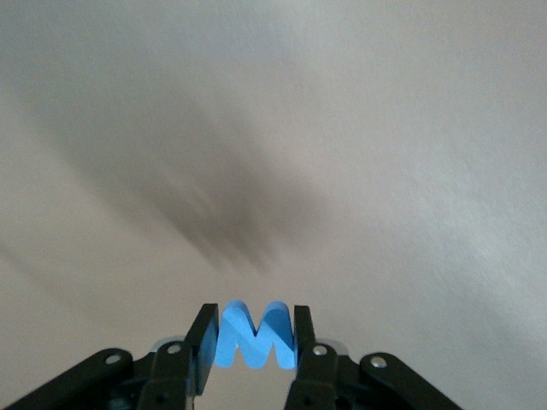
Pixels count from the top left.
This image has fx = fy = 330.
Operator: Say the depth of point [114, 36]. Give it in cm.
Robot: 19.7 centimetres.
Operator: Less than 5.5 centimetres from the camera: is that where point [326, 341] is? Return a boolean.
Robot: False
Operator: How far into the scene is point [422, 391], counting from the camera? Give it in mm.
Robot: 95 millimetres.
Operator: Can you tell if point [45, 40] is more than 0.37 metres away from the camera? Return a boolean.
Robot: False
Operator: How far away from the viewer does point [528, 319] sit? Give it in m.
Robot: 0.209 metres.
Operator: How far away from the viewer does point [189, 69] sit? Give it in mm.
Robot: 197 millimetres.
